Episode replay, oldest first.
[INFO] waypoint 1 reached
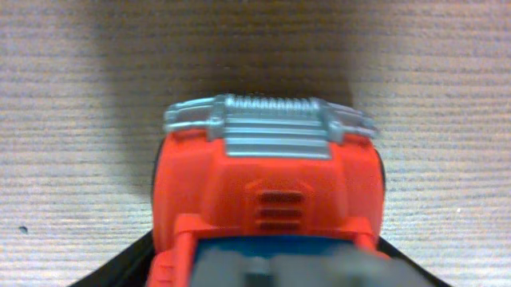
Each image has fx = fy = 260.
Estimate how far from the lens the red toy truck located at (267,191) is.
around 6.4 cm
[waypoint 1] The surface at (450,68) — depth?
around 8.7 cm
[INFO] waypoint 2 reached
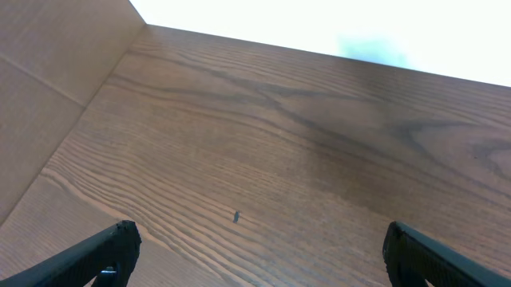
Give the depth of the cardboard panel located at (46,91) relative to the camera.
around 41.4 cm
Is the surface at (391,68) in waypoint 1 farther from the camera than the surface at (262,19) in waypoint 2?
no
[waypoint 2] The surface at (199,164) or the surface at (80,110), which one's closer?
the surface at (199,164)
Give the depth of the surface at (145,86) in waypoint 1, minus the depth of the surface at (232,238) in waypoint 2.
-23.8 cm
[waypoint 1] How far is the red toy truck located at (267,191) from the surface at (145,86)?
around 5.6 cm
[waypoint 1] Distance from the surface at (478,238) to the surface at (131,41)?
around 16.6 cm
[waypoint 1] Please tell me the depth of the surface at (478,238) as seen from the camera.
around 12.0 cm
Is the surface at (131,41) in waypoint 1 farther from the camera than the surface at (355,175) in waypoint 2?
no
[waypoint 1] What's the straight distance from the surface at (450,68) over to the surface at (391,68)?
around 2.0 cm
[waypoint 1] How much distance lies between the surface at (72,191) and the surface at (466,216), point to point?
around 16.8 cm
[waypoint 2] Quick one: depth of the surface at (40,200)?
around 41.7 cm
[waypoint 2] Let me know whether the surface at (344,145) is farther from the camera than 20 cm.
yes
